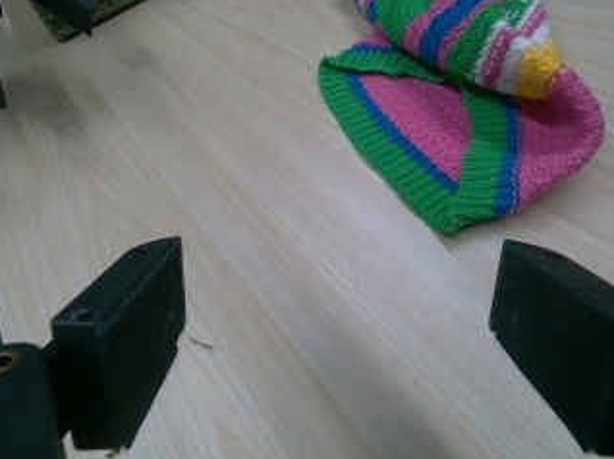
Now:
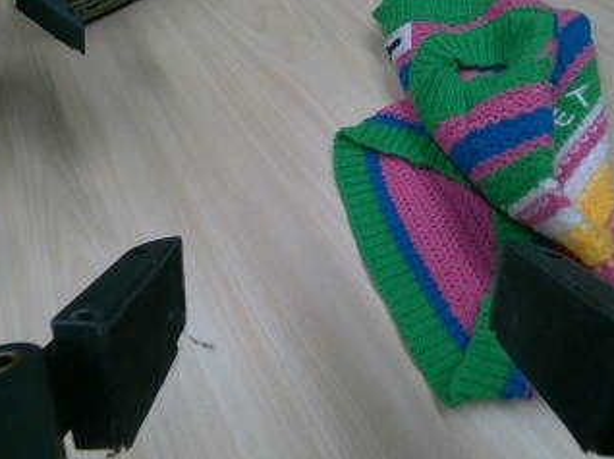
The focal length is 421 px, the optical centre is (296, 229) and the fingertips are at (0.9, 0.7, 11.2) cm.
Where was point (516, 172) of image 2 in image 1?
[473, 30]
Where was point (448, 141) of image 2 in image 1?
[416, 38]
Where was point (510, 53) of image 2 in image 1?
out of view
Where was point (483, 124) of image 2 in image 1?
[442, 10]
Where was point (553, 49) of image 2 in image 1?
out of view
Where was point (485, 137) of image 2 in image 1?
[445, 18]
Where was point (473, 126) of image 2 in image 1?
[434, 15]
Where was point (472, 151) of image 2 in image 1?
[436, 33]
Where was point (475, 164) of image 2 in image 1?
[441, 42]
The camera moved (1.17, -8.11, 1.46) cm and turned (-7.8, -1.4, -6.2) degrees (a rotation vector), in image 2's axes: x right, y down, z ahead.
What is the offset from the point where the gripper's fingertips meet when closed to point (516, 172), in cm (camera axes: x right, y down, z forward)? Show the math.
Same point in image 1: (473, 30)
Lens distortion: small
Without the rotation = (473, 30) rotated by (7.8, 1.4, 6.2) degrees = (525, -25)
Parallax in y = -25 − 172 = -197 px
Pixels from centre = -25 − 229 = -254 px
Depth = (focal length × move down − pixels from centre × move ahead) / parallax = (421 × (-8.11) − (-254) × 1.46) / (-197) = (-3414.31 − (-370.84)) / (-197) = -3043.47 / (-197) = 15.4 cm
Right of the camera = (x − centre x) × depth / focal length = (516 − 296) × 15.4 / 421 = 8.0 cm
Down from the camera = (y − centre y) × depth / focal length = (172 − 229) × 15.4 / 421 = -2.1 cm
From the fingertips = (right, down, depth) − fingertips = (8.0, -2.1, 15.4) − (0.9, 0.7, 11.2) = (7.1, -2.8, 4.2) cm
Between the fingers? no
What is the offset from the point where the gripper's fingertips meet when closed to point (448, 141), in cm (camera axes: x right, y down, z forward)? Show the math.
Same point in image 1: (416, 38)
Lens distortion: small
Without the rotation = (416, 38) rotated by (7.8, 1.4, 6.2) degrees = (461, -22)
Parallax in y = -22 − 141 = -163 px
Pixels from centre = -22 − 229 = -251 px
Depth = (focal length × move down − pixels from centre × move ahead) / parallax = (421 × (-8.11) − (-251) × 1.46) / (-163) = (-3414.31 − (-366.46)) / (-163) = -3047.85 / (-163) = 18.7 cm
Right of the camera = (x − centre x) × depth / focal length = (448 − 296) × 18.7 / 421 = 6.8 cm
Down from the camera = (y − centre y) × depth / focal length = (141 − 229) × 18.7 / 421 = -3.9 cm
From the fingertips = (right, down, depth) − fingertips = (6.8, -3.9, 18.7) − (0.9, 0.7, 11.2) = (5.9, -4.6, 7.5) cm
Between the fingers? no
